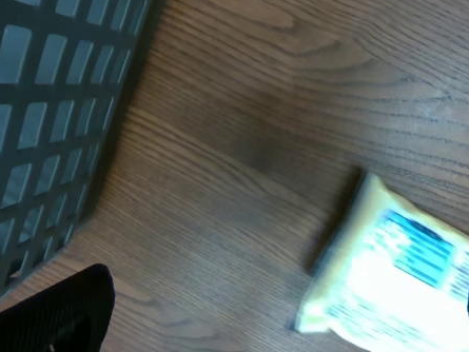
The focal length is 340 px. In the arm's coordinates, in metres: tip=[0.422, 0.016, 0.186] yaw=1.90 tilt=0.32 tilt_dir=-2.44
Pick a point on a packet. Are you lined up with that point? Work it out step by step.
Packet: at (386, 295)
Going straight down, the gripper lands at: (312, 168)
Error right in the image ≈ 0.066 m
Error up in the image ≈ -0.109 m
Image right, in the arm's axes = (cos(yaw), sin(yaw)) = (cos(1.90), sin(1.90)) = (-0.323, 0.946)
Image up, in the arm's axes = (-sin(yaw), cos(yaw)) = (-0.946, -0.323)
Move = error right × image right + error up × image up = 0.066 × (-0.323, 0.946) + (-0.109) × (-0.946, -0.323) = (0.082, 0.098) m
New position = tip + move = (0.422, 0.016) + (0.082, 0.098) = (0.504, 0.114) m
Length of the move = √(0.082² + 0.098²) = 0.128 m
Lined up (within 0.02 m)? 0.128 ≥ 0.02, so no
